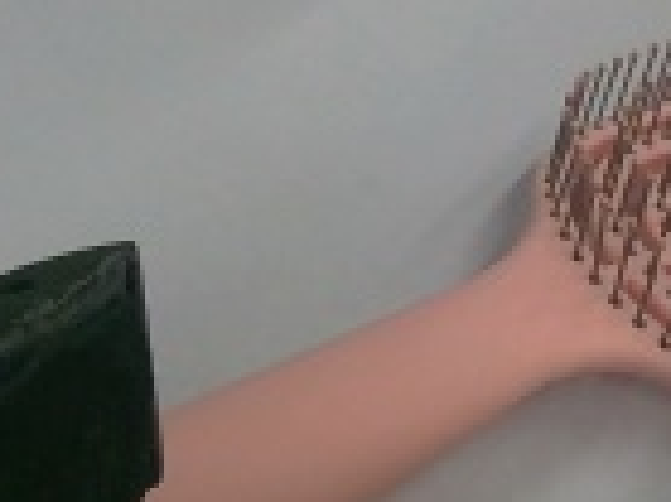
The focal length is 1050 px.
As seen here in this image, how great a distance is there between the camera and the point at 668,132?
190 mm

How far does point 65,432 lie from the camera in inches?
3.11

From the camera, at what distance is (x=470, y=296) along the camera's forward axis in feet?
0.516

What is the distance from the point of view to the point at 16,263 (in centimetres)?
18.9

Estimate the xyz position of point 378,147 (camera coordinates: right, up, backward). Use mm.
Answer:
(9, 20, -205)

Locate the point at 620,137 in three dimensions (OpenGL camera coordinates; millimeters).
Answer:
(53, 21, -188)

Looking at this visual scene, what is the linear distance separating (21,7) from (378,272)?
0.314 feet

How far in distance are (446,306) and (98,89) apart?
9.2 cm

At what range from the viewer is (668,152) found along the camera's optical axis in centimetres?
18.5

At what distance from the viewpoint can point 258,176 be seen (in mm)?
201

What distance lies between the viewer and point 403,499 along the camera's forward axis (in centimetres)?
16.3

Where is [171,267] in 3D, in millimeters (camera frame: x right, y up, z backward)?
(-26, -3, -189)

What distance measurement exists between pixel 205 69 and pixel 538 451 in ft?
0.335

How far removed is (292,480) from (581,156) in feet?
0.258

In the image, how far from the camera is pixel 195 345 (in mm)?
180

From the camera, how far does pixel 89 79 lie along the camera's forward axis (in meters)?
0.215

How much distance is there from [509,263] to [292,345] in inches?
1.58

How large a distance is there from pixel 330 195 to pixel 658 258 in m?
0.063
